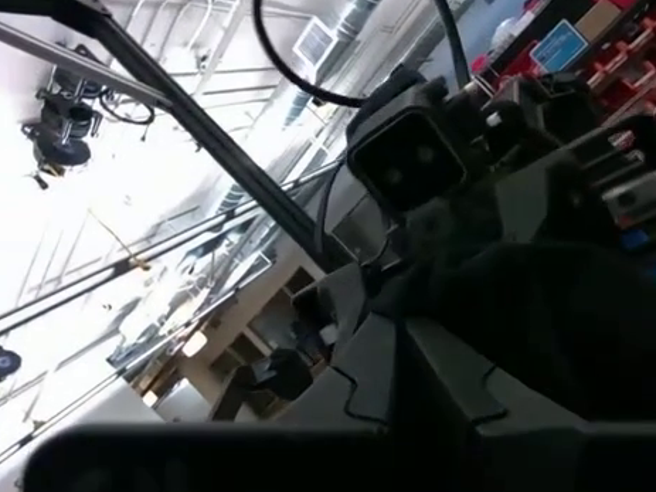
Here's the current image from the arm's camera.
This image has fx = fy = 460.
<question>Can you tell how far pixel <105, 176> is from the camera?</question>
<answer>Around 323.4 centimetres.</answer>
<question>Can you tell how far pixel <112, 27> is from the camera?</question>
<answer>Around 71.6 centimetres.</answer>
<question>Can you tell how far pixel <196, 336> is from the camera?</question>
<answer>Around 518.0 centimetres.</answer>
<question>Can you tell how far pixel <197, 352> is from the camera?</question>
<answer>Around 516.4 centimetres.</answer>
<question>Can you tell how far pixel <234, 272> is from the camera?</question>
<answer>Around 512.7 centimetres.</answer>
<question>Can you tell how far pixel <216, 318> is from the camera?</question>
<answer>Around 519.8 centimetres.</answer>
